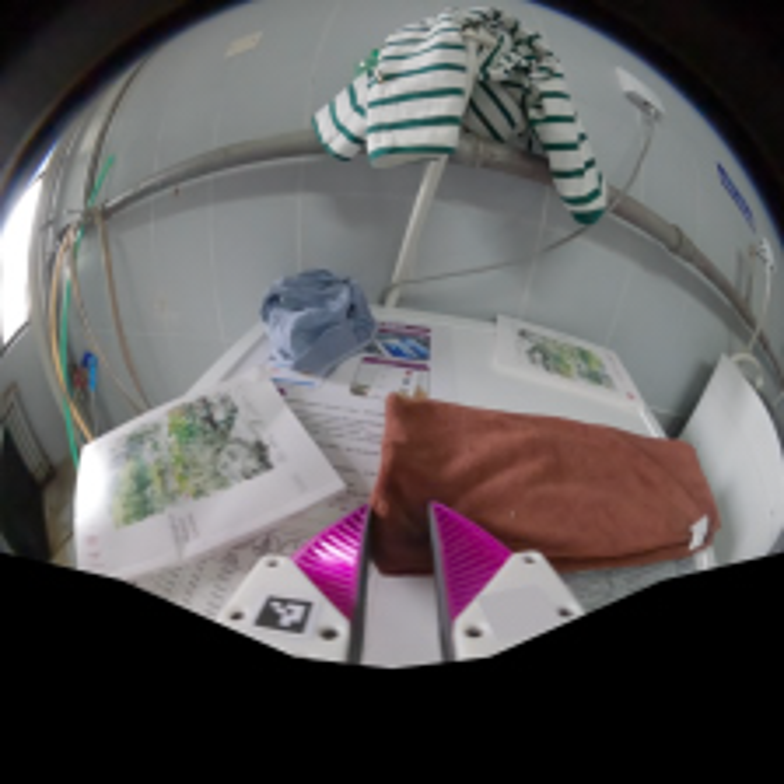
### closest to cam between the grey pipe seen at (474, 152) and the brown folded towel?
The brown folded towel.

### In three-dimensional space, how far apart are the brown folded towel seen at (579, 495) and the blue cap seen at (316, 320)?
About 319 mm.

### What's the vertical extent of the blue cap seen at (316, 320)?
About 58 mm.

